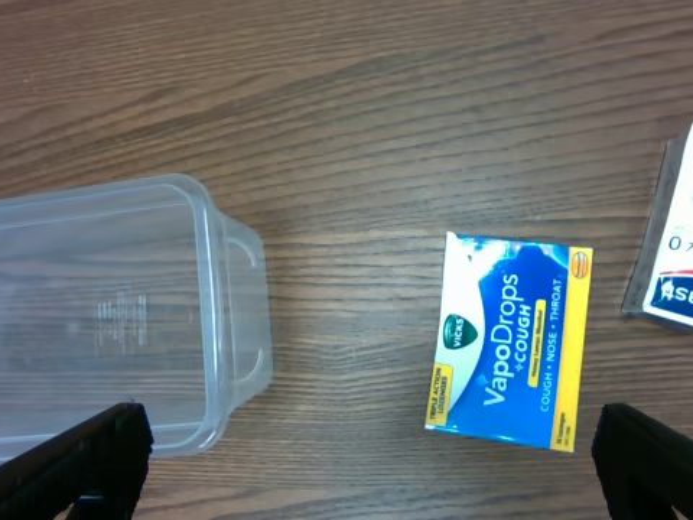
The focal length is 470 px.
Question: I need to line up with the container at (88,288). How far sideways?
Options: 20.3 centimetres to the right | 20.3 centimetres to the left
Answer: 20.3 centimetres to the left

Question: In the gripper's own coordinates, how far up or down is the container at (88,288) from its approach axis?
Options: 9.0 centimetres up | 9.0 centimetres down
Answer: 9.0 centimetres down

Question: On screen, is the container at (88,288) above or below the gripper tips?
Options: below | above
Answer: above

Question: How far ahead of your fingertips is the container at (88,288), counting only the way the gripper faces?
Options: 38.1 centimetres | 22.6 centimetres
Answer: 22.6 centimetres

